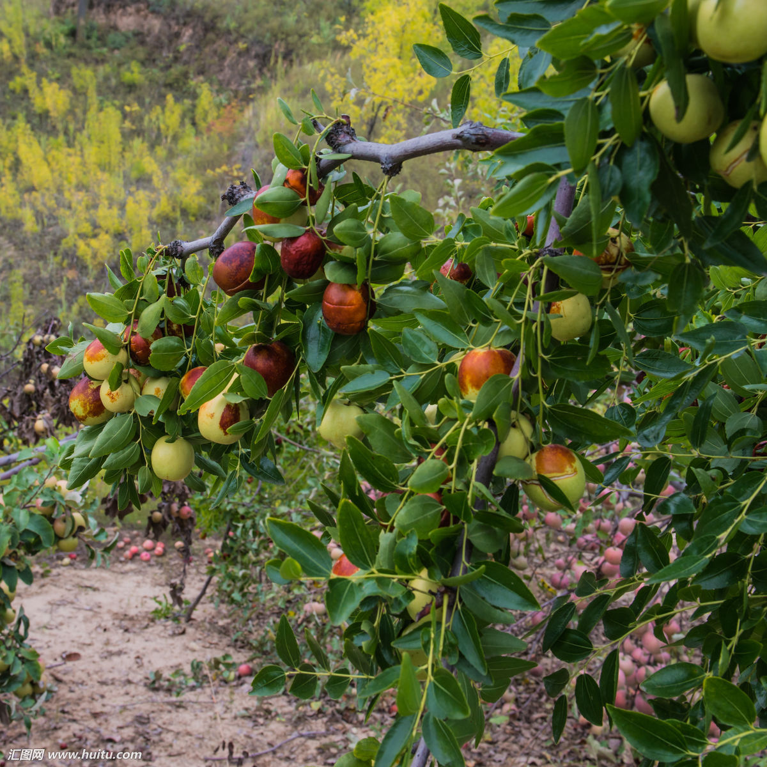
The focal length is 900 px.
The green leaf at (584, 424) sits 520 millimeters from the camera.
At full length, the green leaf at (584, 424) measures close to 50 millimeters.
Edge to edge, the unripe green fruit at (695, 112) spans 33 millimeters.
